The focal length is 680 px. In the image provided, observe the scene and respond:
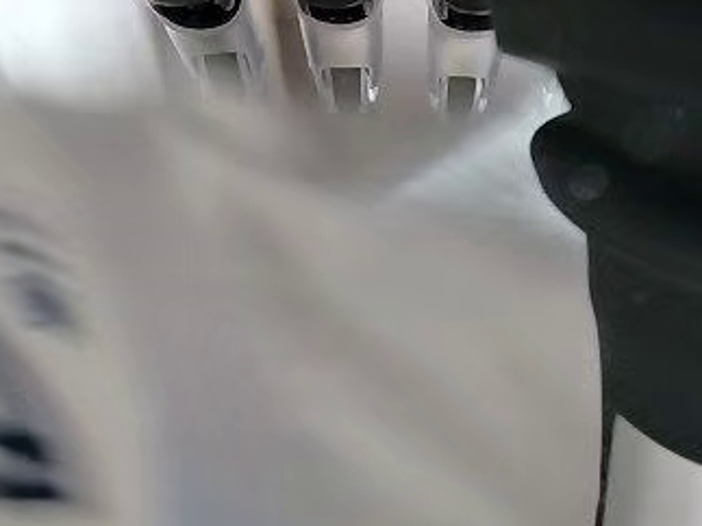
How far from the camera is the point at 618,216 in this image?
0.070 metres

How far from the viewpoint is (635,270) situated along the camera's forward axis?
71mm

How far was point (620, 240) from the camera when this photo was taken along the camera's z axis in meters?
0.070

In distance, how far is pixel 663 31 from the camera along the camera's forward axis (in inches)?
2.25

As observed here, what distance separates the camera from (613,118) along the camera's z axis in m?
0.068

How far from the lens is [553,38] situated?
0.066m

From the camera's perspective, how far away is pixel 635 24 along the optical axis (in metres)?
0.058

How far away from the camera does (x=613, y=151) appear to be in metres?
0.070
